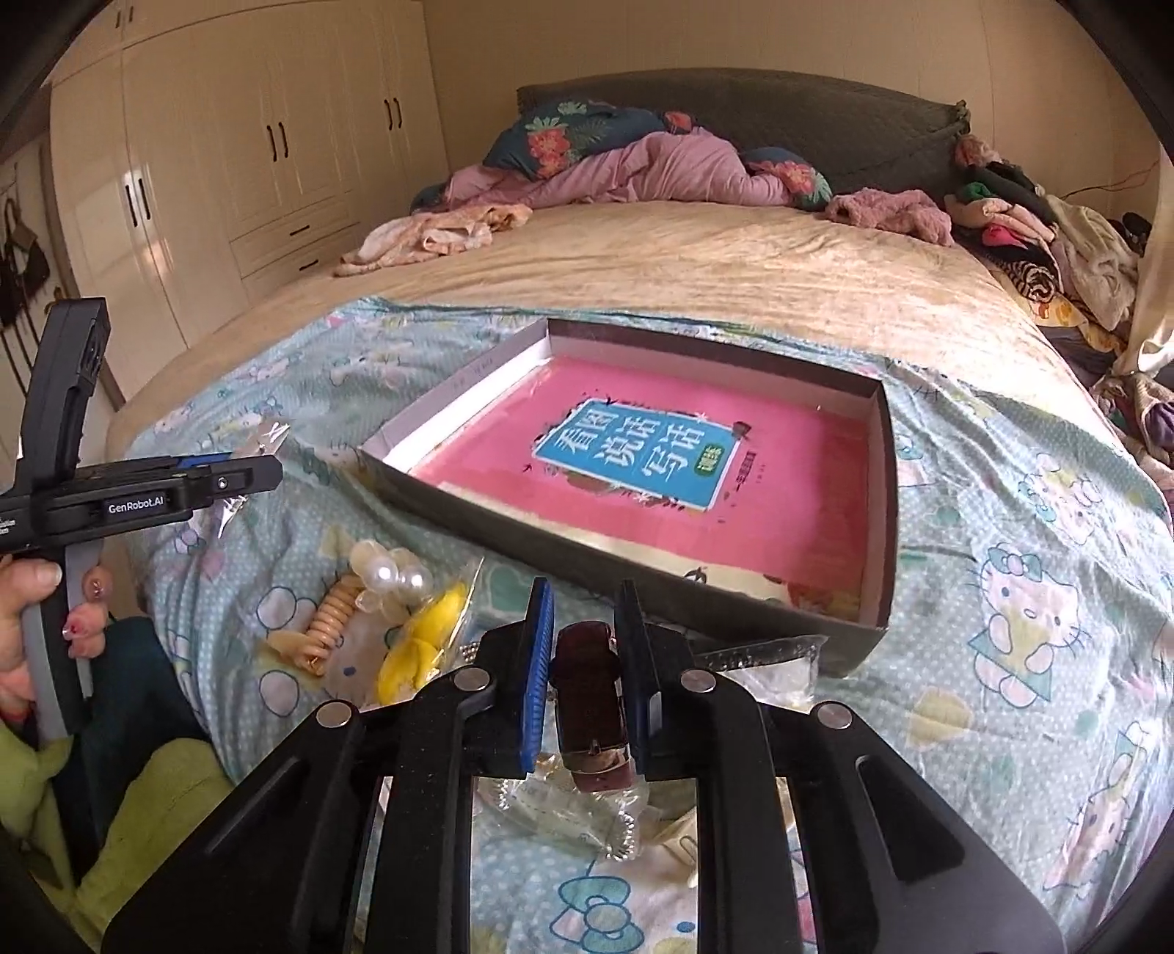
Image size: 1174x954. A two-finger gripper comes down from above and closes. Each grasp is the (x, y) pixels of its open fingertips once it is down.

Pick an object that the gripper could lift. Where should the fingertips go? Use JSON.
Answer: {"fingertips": [[385, 543], [397, 622]]}

